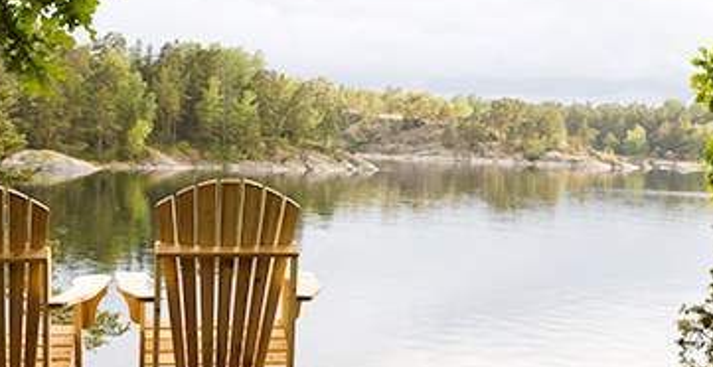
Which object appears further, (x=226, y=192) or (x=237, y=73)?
(x=237, y=73)

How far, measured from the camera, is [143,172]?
57703mm

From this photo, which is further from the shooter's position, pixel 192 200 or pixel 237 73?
pixel 237 73

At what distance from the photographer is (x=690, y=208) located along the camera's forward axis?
42726 mm

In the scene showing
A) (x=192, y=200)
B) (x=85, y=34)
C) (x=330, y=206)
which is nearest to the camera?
(x=85, y=34)

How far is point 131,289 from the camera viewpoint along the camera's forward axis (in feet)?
11.8

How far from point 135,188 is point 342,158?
36.7 m

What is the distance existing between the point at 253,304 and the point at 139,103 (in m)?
62.2

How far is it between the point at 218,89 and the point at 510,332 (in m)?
55.4

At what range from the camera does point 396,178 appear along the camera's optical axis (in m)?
63.6

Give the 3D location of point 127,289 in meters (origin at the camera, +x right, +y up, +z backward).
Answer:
(-1.10, -0.50, -3.61)

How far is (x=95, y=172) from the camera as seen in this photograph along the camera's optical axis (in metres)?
54.8

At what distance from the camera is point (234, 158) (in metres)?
65.4

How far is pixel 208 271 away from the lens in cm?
328

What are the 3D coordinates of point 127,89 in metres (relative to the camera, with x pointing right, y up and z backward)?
(-18.64, 7.65, -60.81)

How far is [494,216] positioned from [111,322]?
93.0 feet

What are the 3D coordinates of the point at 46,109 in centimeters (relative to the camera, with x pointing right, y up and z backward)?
(-2231, 535, -5388)

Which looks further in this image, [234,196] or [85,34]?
[234,196]

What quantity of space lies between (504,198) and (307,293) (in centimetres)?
4419

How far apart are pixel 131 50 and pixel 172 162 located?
15.9 m

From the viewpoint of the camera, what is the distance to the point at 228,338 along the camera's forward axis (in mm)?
3438

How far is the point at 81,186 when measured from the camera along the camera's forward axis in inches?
1641

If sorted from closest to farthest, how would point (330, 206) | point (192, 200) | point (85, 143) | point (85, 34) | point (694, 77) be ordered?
point (85, 34), point (192, 200), point (694, 77), point (330, 206), point (85, 143)
